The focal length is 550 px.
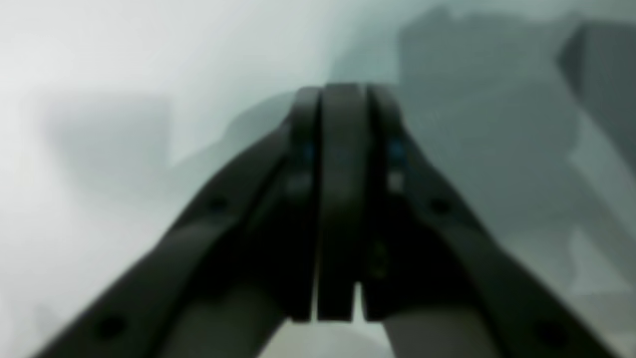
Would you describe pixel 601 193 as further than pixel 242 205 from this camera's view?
Yes

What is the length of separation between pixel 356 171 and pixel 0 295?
0.14 metres

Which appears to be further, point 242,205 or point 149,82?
point 149,82

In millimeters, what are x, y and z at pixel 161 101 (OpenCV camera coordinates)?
(-45, -23, 160)

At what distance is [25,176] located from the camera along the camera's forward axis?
0.17 meters

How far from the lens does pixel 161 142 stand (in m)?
0.17

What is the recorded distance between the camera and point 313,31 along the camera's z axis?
0.504ft

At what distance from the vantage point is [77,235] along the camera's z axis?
174 millimetres

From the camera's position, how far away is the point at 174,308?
68 millimetres

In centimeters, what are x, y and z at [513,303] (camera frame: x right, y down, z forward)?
(2.5, 1.6, 6.8)

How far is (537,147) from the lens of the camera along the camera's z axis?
0.17 m

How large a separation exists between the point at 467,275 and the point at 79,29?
0.13m

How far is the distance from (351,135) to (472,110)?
0.08 meters

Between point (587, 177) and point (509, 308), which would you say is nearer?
point (509, 308)

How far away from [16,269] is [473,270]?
0.509 ft

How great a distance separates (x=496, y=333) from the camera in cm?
6.4

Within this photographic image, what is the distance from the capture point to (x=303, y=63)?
15.7 centimetres

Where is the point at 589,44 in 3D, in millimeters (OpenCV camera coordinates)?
(84, -41, 161)

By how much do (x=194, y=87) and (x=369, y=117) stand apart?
7.4cm

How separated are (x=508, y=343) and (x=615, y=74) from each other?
0.446ft

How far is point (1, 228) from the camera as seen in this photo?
0.560ft
